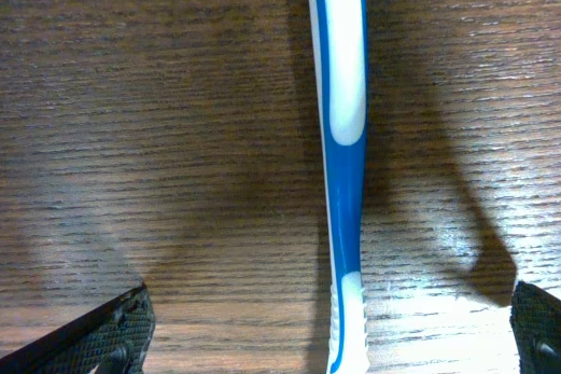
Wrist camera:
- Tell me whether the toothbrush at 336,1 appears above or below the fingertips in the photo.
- above
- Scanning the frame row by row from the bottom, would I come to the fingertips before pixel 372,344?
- nope
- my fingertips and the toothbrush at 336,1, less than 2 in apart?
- nope
